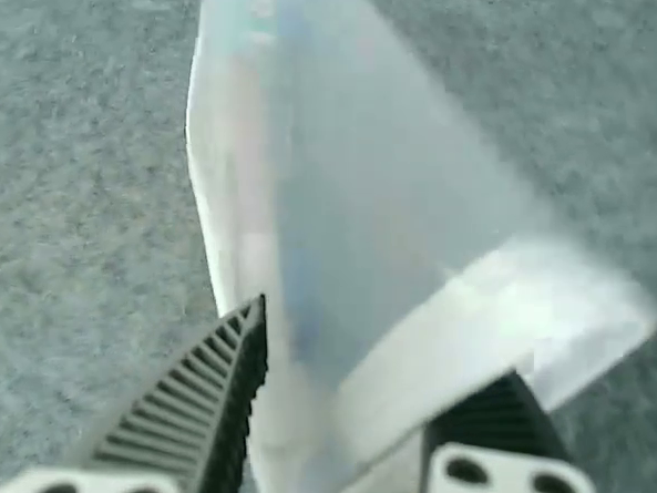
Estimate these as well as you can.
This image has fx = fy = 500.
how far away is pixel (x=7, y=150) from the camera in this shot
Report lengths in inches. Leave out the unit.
10.1
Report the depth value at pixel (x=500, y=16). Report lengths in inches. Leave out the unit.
10.7
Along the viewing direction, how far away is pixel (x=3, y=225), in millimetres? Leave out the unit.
246
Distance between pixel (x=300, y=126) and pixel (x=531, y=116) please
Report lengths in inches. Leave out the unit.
5.1
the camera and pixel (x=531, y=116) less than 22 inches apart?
Yes
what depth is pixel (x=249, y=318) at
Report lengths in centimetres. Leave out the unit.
9.7
